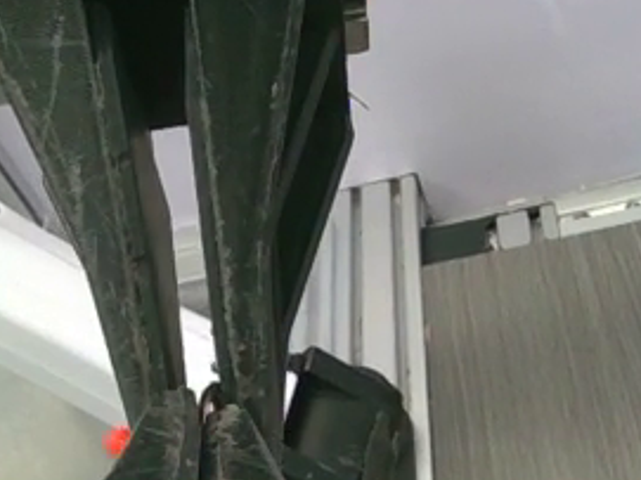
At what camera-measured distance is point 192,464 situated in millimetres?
114

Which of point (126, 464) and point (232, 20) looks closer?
point (126, 464)

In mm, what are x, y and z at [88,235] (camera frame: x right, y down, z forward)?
(-34, -1, 146)

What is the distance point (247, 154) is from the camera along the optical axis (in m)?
0.143

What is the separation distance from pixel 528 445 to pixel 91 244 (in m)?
0.469

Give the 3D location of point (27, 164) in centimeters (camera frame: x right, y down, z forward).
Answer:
(-22.0, -5.6, 75.3)

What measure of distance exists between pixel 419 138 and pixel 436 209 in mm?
67

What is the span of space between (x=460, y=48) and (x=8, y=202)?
0.344 meters

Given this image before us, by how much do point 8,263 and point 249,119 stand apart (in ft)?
0.962

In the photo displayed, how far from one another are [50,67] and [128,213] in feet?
0.075

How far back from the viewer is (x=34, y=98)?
0.142 metres

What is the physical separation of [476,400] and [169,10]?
1.615 ft

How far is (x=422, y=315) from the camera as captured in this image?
669 millimetres

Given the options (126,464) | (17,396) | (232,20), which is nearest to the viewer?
(126,464)

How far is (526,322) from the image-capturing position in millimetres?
638

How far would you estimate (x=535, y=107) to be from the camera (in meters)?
0.718

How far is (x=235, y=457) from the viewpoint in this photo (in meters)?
0.115

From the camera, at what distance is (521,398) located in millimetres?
599

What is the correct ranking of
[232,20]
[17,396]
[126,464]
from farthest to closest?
[17,396], [232,20], [126,464]

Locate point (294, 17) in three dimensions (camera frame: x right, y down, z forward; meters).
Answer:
(-0.004, -0.030, 0.142)

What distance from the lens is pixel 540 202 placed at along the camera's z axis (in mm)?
748
